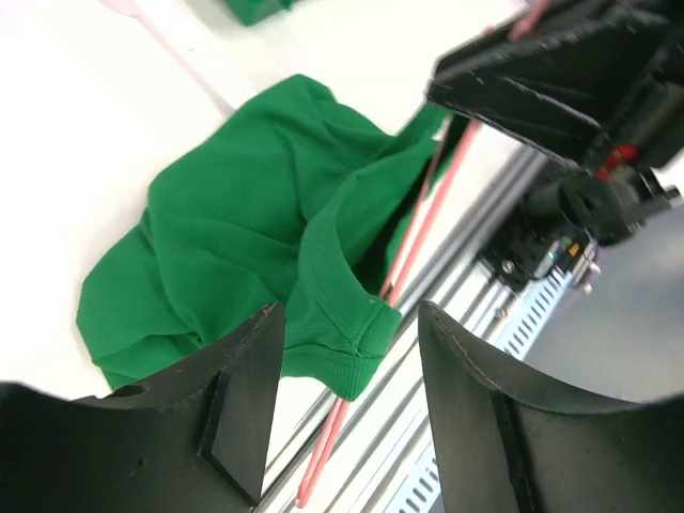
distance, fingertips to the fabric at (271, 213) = 9 inches
